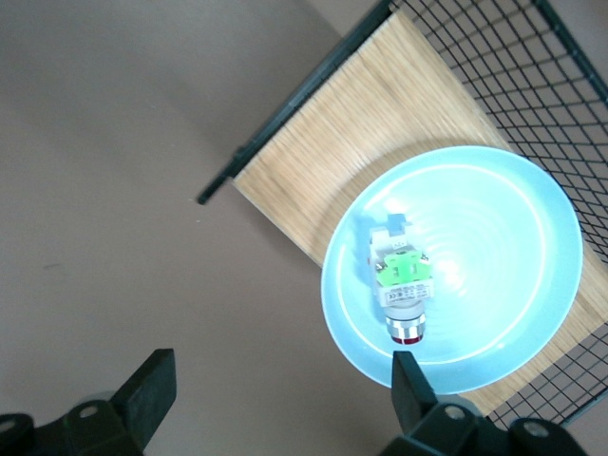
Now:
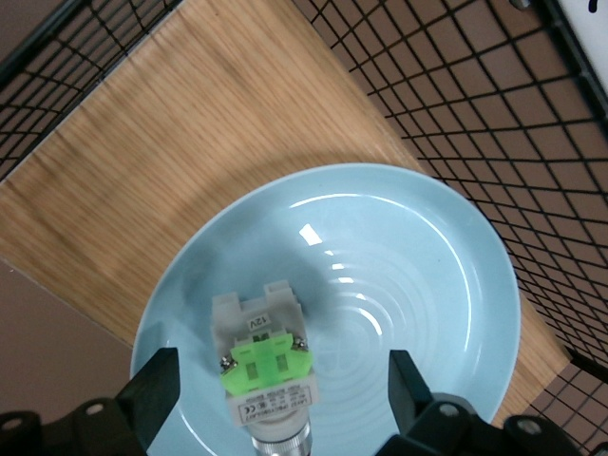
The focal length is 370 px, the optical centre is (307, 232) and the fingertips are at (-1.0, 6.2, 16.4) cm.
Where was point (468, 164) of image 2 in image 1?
[546, 146]
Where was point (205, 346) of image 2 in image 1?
[359, 262]
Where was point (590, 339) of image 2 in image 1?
out of view
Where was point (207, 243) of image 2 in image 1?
[368, 197]
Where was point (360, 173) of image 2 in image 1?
[467, 152]
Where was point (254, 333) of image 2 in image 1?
[396, 251]
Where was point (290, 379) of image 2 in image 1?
[418, 279]
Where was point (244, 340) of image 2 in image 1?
[391, 254]
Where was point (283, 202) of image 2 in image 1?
[415, 171]
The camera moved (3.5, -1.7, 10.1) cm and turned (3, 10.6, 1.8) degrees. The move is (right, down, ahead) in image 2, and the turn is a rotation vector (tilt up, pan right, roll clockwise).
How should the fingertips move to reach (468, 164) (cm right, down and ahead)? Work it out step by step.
In image 1: (546, 146)
Lens distortion: small, but the parallax is too slight for a reliable depth
Depth ≈ 15.0 cm
Right of the camera = (x - centre x) * depth / focal length = (468 - 307) * 15.0 / 370 = 6.5 cm
Down from the camera = (y - centre y) * depth / focal length = (164 - 232) * 15.0 / 370 = -2.8 cm
Offset = (right, down, depth) - fingertips = (6.5, -2.8, 15.0) - (-1.0, 6.2, 16.4) = (7.5, -9.0, -1.4) cm
Would closing now pinch that exact spot? no
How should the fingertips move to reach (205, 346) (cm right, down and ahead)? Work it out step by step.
In image 1: (359, 262)
Lens distortion: small
Corrected for the turn = (359, 262) rotated by (-3, -10.6, -1.8) degrees = (292, 281)
Disparity in x = 292 - 205 = 87 px
Pixels from centre = 292 - 307 = -15 px
Depth = (focal length * move right - pixels from centre * move ahead) / disparity = (370 * 3.5 - (-15) * 10.1) / 87 = (1295 - (-151.5)) / 87 = 1446.5 / 87 = 16.6 cm
Right of the camera = (x - centre x) * depth / focal length = (205 - 307) * 16.6 / 370 = -4.6 cm
Down from the camera = (y - centre y) * depth / focal length = (346 - 232) * 16.6 / 370 = 5.1 cm
Offset = (right, down, depth) - fingertips = (-4.6, 5.1, 16.6) - (-1.0, 6.2, 16.4) = (-3.6, -1.1, 0.2) cm
Would closing now pinch that exact spot? maybe
